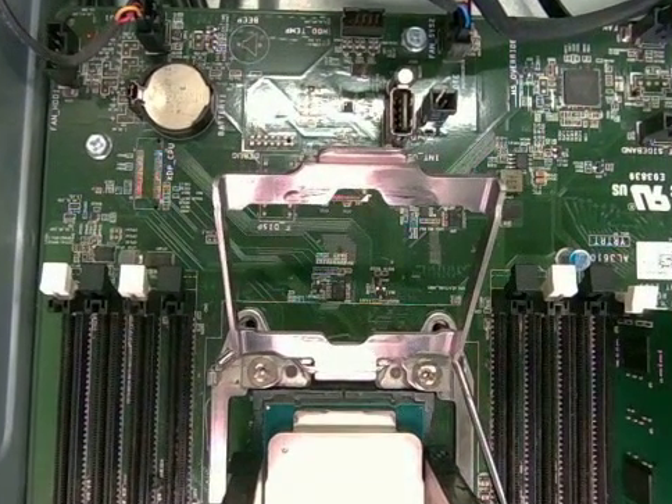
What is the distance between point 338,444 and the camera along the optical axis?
0.488 ft

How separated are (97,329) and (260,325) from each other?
0.05m

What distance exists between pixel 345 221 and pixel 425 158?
31 mm

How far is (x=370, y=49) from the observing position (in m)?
0.17

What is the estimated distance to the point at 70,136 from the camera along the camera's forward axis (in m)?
0.16

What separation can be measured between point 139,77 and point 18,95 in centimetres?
3.4

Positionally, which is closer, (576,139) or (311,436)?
(311,436)

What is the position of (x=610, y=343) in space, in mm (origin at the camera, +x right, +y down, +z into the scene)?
(78, 26, 160)

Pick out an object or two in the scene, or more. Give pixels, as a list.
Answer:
- cpu cover [289, 193]
- thin wire lever [478, 426]

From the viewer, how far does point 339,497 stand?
14.6cm

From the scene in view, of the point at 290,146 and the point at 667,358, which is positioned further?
the point at 290,146

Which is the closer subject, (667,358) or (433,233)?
(667,358)

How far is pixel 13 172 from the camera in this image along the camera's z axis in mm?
148

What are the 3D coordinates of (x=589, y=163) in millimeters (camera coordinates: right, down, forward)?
(77, -27, 170)

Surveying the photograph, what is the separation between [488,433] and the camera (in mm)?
160

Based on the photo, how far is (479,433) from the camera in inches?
6.29

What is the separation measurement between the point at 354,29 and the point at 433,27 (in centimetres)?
2.5

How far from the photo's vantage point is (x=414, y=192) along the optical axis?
6.43 inches
